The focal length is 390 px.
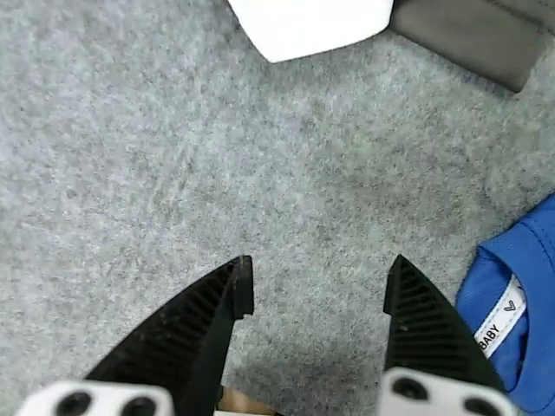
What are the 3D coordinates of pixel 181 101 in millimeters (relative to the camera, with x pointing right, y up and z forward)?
(-37, 43, 168)

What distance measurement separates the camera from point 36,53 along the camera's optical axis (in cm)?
16.2

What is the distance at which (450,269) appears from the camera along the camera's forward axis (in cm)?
19.3

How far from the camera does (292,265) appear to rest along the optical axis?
0.19m

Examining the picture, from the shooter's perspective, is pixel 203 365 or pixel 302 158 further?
pixel 302 158

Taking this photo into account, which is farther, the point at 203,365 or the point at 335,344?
the point at 335,344

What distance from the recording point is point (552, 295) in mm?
176

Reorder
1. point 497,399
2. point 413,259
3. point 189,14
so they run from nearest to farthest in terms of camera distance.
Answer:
point 497,399, point 189,14, point 413,259

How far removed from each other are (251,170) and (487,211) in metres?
0.11

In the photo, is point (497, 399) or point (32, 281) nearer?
point (497, 399)

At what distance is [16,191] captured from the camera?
181 millimetres

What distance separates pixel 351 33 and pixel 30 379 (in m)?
0.24

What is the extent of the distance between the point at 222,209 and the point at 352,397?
12.7 cm

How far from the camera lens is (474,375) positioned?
0.08 meters

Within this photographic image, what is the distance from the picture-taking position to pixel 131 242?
0.19 meters

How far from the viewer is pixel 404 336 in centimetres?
9.1

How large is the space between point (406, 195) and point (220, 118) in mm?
91

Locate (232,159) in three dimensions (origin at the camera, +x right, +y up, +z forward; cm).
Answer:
(-1.6, 1.9, 17.6)

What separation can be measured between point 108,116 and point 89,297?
93 mm

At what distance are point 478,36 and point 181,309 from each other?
0.15 metres

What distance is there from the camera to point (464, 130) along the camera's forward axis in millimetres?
172

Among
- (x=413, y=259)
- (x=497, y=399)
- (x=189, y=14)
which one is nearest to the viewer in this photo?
(x=497, y=399)

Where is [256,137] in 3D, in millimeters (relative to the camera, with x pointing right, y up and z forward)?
(-5, 29, 172)
